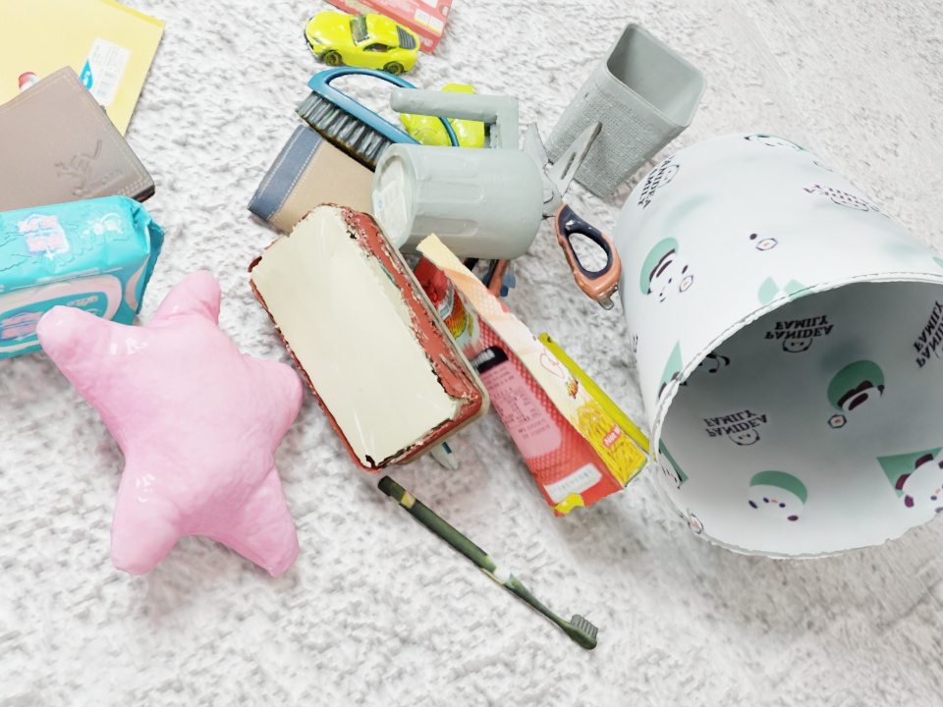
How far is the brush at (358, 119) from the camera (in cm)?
71.4
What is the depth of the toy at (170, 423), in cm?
54.4
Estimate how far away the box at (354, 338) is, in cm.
59.3
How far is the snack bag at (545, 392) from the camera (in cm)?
63.0
